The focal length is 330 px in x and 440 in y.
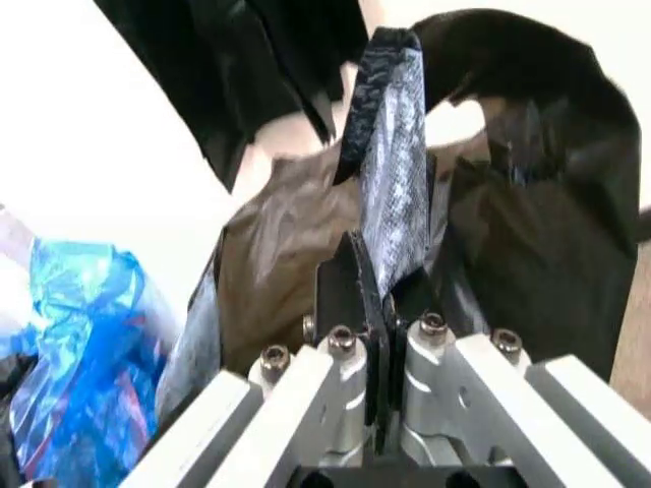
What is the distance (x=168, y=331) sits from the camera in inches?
30.51

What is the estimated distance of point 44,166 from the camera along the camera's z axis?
0.629 m

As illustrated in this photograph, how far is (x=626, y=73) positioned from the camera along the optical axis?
1.349ft

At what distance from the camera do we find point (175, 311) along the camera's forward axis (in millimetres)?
790
